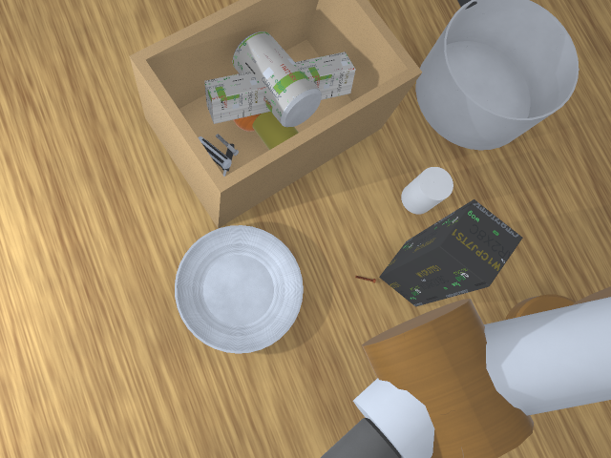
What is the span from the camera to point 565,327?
449mm

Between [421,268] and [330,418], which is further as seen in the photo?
[330,418]

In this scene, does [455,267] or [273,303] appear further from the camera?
[273,303]

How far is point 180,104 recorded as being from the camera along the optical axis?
2.609 ft

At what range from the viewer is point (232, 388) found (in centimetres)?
72.5

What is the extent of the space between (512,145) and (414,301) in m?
0.31

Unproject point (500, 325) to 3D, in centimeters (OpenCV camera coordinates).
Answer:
(16.4, 8.2, 47.1)

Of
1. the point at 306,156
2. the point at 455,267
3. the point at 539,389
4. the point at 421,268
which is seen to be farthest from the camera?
the point at 306,156

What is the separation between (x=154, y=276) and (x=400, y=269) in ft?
1.10

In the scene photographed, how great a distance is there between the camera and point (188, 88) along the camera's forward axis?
0.77 meters

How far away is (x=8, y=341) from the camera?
0.69m

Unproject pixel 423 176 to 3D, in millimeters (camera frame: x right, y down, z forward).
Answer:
(163, -74, 769)

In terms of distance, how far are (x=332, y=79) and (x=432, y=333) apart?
41.5 cm

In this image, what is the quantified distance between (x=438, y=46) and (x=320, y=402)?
0.53m

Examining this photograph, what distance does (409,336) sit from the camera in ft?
1.45

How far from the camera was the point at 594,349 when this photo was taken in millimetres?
435

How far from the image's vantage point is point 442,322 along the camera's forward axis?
44.2 cm

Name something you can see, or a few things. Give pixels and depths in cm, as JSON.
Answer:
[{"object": "screwdriver", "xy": [216, 154], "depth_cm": 75.7}, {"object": "box", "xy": [452, 256], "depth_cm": 59.3}, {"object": "pot", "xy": [496, 72], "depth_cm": 91.3}, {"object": "plate", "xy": [239, 289], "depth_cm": 75.5}]
